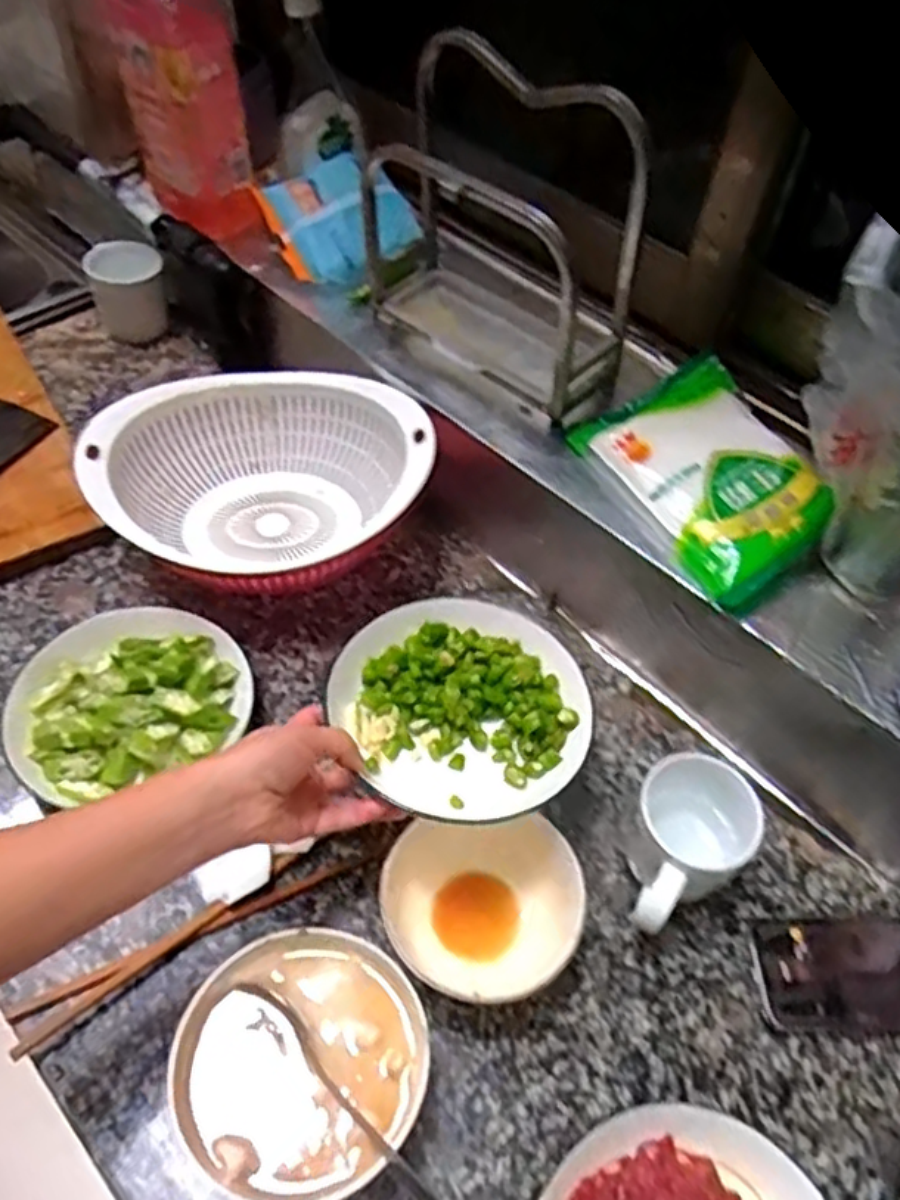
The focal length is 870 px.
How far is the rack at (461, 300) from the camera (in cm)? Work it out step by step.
Endpoints: (473, 33), (473, 390)
Physical size ≈ 27.9 cm
Size in pixels = 390 - 33 = 357 px
Depth = focal length × physical size / size in pixels = 870 × 27.9 / 357 = 68.0 cm
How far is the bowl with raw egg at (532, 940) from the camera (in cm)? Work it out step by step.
Endpoints: (379, 908), (586, 908)
Physical size ≈ 13.4 cm
Size in pixels = 586 - 379 = 207 px
Depth = focal length × physical size / size in pixels = 870 × 13.4 / 207 = 56.3 cm
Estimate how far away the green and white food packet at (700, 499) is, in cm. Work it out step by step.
Endpoints: (596, 417), (762, 603)
Physical size ≈ 19.2 cm
Size in pixels = √((762 - 596)² + (603 - 417)²) = 249 px
Depth = focal length × physical size / size in pixels = 870 × 19.2 / 249 = 67.1 cm
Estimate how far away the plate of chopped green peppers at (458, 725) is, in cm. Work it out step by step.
Endpoints: (324, 709), (593, 709)
Physical size ≈ 18.3 cm
Size in pixels = 593 - 324 = 269 px
Depth = focal length × physical size / size in pixels = 870 × 18.3 / 269 = 59.2 cm
